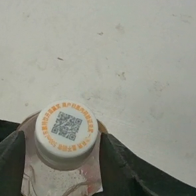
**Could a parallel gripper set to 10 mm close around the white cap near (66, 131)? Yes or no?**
No

